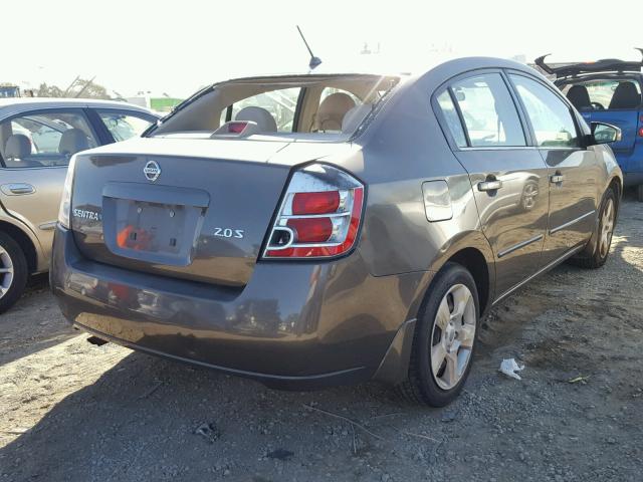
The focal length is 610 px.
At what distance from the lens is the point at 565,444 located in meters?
2.60

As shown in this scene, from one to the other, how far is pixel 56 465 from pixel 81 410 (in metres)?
0.45

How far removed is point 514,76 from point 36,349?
131 inches

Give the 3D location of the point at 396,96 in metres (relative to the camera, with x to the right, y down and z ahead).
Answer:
(0.32, -0.63, 2.64)

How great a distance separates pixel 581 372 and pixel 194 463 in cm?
207

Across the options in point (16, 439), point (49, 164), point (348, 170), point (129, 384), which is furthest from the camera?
point (49, 164)

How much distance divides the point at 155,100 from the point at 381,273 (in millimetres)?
22973

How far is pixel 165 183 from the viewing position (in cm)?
243

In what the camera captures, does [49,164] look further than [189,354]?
Yes

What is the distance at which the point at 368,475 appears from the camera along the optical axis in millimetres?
2402

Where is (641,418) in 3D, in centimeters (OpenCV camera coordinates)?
(147, 81, 279)

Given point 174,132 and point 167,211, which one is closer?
point 167,211

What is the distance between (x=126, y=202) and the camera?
8.33 ft

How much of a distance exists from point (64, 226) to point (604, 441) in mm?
2580

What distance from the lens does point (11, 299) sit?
14.3ft

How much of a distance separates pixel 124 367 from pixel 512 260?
2227mm

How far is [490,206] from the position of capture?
117 inches

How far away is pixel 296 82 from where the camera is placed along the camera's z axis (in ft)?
10.7

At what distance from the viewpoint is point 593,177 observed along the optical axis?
177 inches

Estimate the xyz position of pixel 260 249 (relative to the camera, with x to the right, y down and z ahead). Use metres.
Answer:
(-0.22, 0.03, 2.20)

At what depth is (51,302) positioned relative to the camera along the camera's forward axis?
4590 millimetres

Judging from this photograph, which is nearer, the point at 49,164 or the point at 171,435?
the point at 171,435

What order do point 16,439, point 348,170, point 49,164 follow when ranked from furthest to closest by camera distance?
point 49,164, point 16,439, point 348,170
